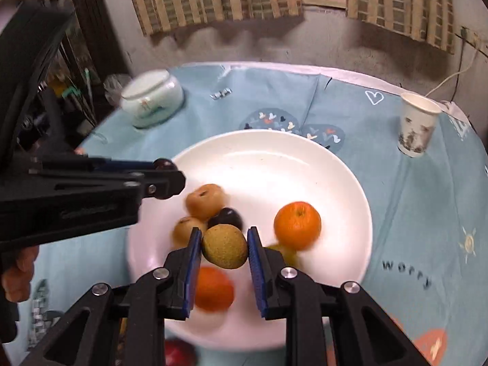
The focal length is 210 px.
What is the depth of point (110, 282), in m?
0.206
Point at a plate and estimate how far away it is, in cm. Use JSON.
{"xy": [265, 171], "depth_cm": 26.1}
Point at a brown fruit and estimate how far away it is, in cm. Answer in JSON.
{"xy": [204, 203], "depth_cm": 21.2}
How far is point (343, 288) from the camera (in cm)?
6.1
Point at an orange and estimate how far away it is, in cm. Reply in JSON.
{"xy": [297, 223], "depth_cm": 17.1}
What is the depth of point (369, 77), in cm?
35.5
